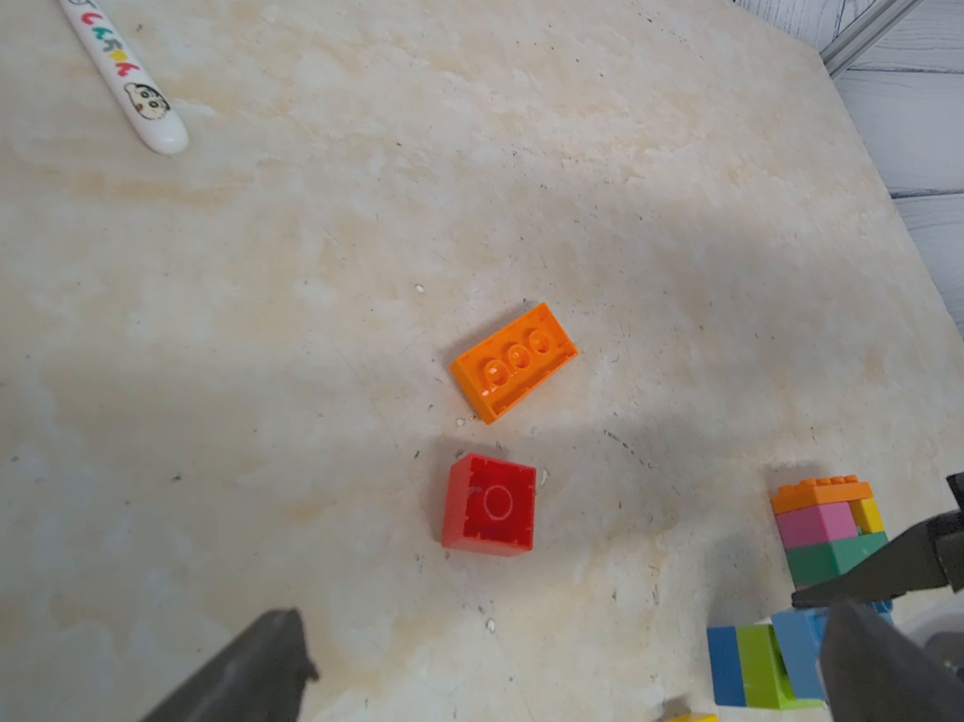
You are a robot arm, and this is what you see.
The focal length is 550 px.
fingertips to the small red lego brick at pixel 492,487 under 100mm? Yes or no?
No

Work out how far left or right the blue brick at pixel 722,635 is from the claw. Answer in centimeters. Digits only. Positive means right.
+8.3

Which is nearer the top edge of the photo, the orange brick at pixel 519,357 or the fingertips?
The orange brick at pixel 519,357

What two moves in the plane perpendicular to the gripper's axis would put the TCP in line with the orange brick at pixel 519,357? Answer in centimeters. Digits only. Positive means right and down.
-1.6, +5.2

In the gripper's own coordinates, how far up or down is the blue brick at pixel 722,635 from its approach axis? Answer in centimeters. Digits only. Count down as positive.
+16.4

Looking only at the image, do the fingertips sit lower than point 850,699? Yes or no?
No

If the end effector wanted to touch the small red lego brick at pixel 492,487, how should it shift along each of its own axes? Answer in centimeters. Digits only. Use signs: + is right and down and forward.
-2.4, +7.0, +10.5

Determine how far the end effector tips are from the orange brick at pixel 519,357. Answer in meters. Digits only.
0.177

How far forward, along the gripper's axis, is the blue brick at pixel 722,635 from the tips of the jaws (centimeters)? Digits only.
11.1

